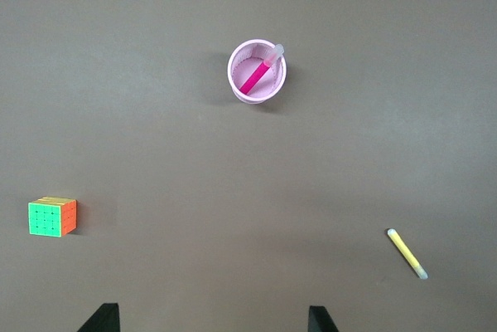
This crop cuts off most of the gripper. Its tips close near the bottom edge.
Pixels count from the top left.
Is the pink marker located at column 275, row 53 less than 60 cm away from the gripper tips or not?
yes
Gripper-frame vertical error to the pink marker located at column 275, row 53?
up 25.6 cm
